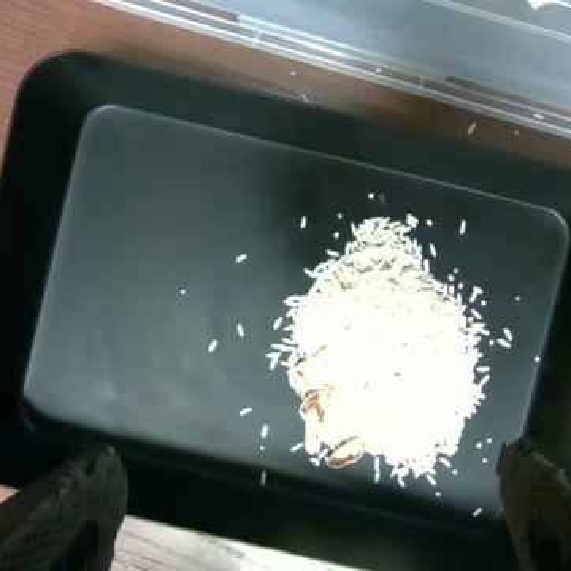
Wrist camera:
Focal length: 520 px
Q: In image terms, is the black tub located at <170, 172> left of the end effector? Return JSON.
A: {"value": true}
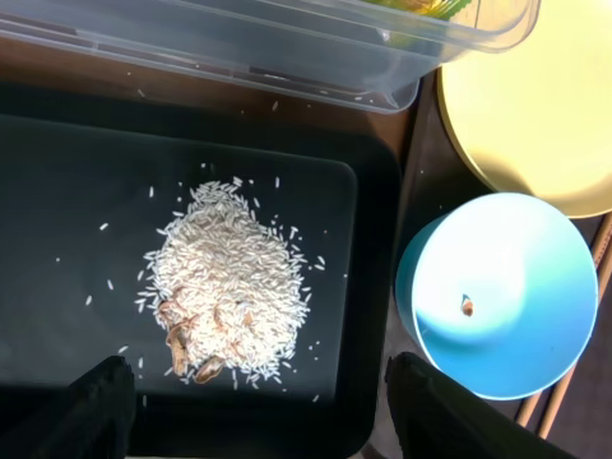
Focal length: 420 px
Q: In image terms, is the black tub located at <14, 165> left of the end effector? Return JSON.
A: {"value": true}
